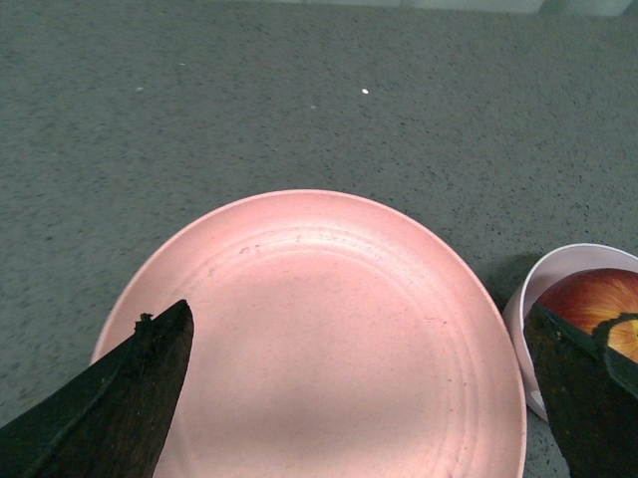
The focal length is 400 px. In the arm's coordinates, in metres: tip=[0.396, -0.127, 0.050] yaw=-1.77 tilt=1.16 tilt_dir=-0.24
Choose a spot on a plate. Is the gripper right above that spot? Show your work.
Plate: at (353, 354)
Where the gripper would land: (307, 432)
Offset right in the picture ≈ 0.026 m
Offset up in the picture ≈ 0.043 m
Picture right, in the arm's axes = (cos(yaw), sin(yaw)) = (cos(-1.77), sin(-1.77)) = (-0.198, -0.980)
Picture up, in the arm's axes = (-sin(yaw), cos(yaw)) = (0.980, -0.198)
Move = offset right × picture right + offset up × picture up = 0.026 × (-0.198, -0.980) + 0.043 × (0.980, -0.198) = (0.037, -0.034) m
Target = tip + move = (0.396, -0.127) + (0.037, -0.034) = (0.433, -0.161) m
Length of the move = √(0.037² + (-0.034)²) = 0.050 m
Lined up (within 0.02 m)? 0.050 ≥ 0.02, so no
